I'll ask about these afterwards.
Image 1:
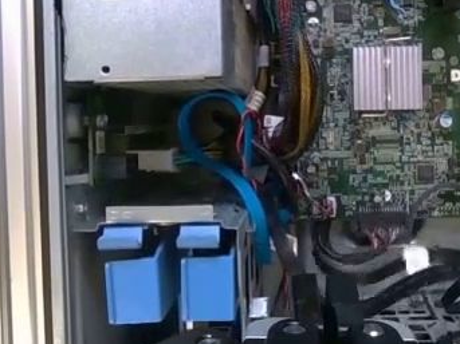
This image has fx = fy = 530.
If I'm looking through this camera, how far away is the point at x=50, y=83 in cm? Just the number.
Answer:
20.5
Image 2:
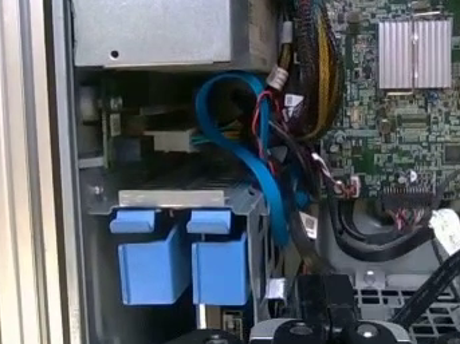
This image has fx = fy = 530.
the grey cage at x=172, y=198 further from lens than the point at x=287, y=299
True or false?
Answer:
false
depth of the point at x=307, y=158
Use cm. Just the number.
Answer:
26.7
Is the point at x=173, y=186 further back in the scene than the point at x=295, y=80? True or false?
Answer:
false
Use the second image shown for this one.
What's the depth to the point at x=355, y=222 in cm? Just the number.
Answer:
34.5
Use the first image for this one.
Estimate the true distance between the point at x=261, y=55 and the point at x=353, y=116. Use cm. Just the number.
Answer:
7.0
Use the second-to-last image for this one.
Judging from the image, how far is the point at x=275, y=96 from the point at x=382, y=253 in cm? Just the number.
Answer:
12.9
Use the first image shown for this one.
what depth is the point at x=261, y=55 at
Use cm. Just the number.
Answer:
33.6
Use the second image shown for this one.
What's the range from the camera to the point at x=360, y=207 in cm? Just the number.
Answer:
34.4
